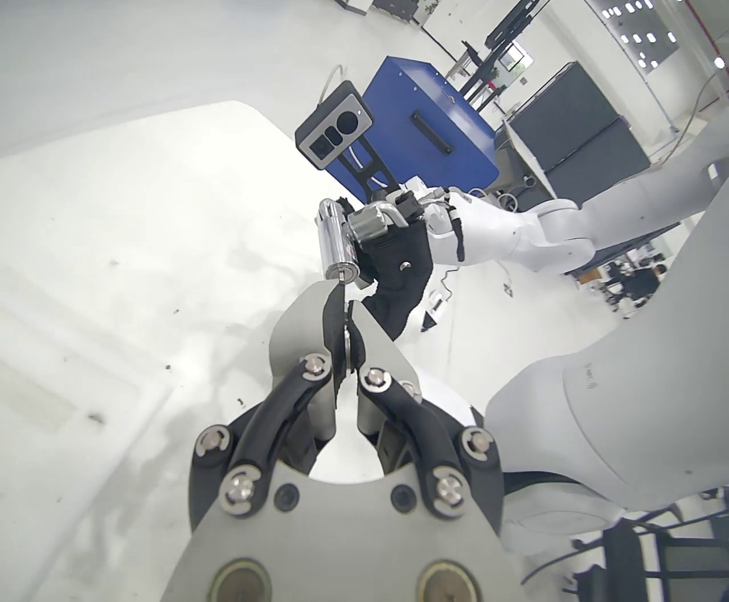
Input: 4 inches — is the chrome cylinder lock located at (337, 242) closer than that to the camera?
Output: nope
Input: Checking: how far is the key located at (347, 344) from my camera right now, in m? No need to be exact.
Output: The key located at (347, 344) sits about 0.12 metres away.
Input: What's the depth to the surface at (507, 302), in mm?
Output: Somewhere near 2429 millimetres.
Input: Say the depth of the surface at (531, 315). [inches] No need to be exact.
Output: That's 102 inches.
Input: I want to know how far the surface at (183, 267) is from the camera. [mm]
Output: 332 millimetres, roughly.
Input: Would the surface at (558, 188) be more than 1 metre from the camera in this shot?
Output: yep
